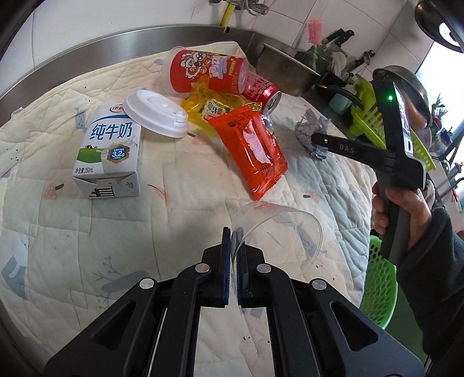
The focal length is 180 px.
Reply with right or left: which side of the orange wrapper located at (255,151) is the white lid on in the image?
left
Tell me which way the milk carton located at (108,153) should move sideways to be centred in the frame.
right
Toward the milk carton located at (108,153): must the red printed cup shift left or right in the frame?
left
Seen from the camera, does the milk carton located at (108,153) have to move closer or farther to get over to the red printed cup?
farther
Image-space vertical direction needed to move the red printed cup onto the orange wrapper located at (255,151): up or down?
down
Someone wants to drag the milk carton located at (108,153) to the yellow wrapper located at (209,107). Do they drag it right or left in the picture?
right
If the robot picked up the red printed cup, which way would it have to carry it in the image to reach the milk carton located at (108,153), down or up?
down
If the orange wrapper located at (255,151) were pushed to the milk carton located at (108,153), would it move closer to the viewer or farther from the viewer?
closer
